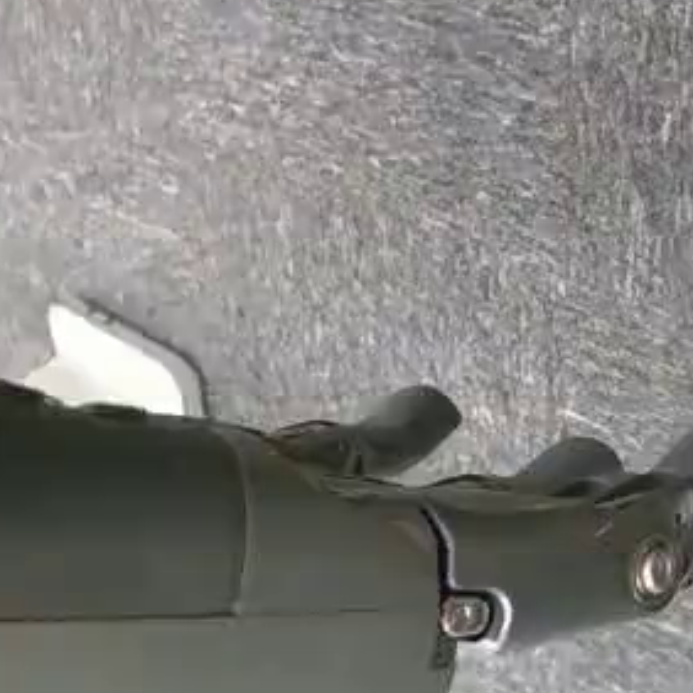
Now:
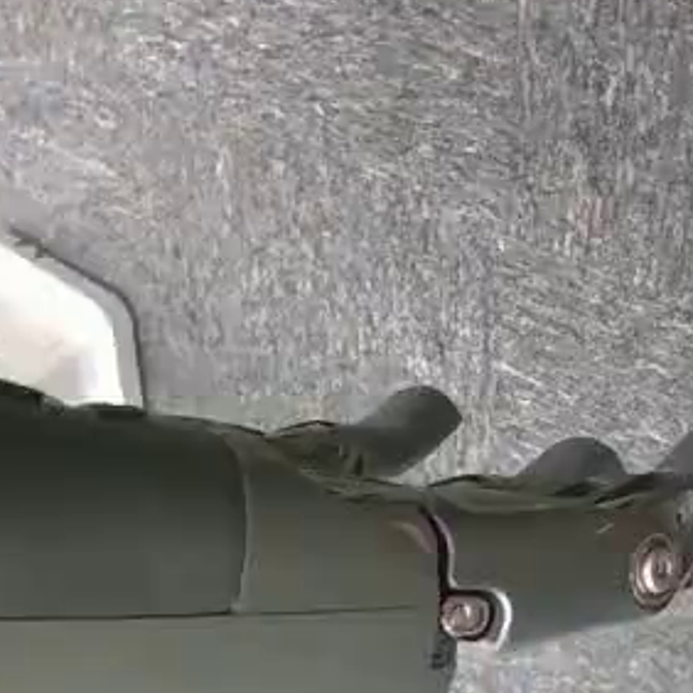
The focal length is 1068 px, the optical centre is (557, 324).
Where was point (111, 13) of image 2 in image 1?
[173, 81]
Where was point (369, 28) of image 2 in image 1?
[423, 79]
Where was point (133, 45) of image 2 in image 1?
[195, 110]
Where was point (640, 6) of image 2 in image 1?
[692, 40]
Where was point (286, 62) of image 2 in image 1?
[342, 118]
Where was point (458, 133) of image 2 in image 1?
[514, 179]
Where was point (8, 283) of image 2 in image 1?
[79, 351]
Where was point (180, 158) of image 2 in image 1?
[242, 219]
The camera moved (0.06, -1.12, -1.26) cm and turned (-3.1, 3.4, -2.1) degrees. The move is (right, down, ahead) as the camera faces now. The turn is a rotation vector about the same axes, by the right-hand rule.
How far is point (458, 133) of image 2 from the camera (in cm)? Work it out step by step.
Same point in image 1: (514, 179)
Lens distortion: small
Corrected for the turn = (514, 179) rotated by (3.1, -3.4, 2.1) degrees = (456, 116)
Shift in y = 116 - 133 = -17 px
Pixels from centre = 116 - 324 = -208 px
Depth = (focal length × move down - pixels from centre × move ahead) / shift = (1068 × (-1.12) - (-208) × (-1.26)) / (-17) = (-1196.16 - 262.08) / (-17) = -1458.24 / (-17) = 85.8 cm
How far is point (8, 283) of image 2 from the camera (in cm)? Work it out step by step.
Same point in image 1: (79, 351)
Lens distortion: small
Corrected for the turn = (79, 351) rotated by (3.1, -3.4, 2.1) degrees = (1, 274)
Shift in y = 274 - 283 = -9 px, too small to triangulate
Estimated depth ≈ 135.1 cm
